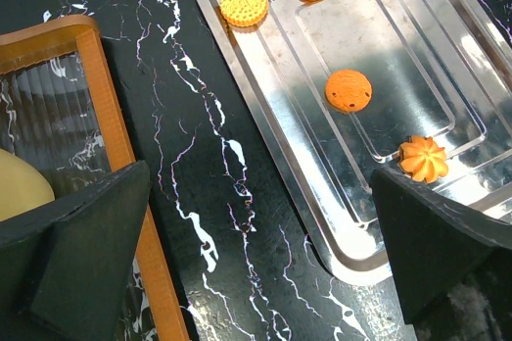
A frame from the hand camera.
[request] Switching this landscape shot to portrait by rotating it 90 degrees to the left, is the orange flower-shaped biscuit near (424,160) below or above the yellowish cookie near (243,0)?
[A] above [B] below
[reply] [A] above
[request] To close the gap between the orange flower-shaped biscuit near (424,160) and the yellowish cookie near (243,0) by moving only the orange flower-shaped biscuit near (424,160), which way should the arm slide it in the image, left or right?
[A] right [B] left
[reply] [B] left
